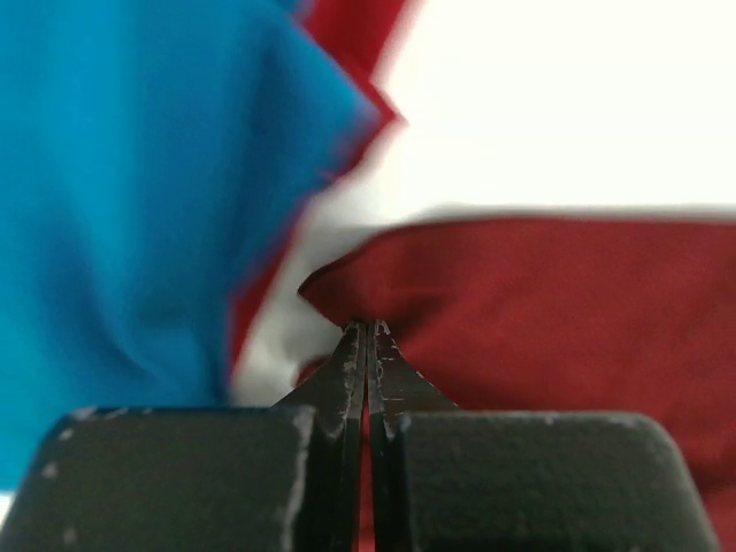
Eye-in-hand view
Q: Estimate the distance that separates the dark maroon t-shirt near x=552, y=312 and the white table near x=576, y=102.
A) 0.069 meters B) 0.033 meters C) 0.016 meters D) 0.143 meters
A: A
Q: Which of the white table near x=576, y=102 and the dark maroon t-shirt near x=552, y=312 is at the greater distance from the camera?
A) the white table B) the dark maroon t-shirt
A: B
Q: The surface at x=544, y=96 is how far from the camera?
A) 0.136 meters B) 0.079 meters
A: A
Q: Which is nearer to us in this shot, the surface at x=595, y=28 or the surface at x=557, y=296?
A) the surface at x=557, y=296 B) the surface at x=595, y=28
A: B
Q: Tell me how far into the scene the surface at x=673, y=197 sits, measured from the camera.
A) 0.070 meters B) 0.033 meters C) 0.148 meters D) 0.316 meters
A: C
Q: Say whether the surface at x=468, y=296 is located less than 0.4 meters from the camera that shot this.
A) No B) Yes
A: B
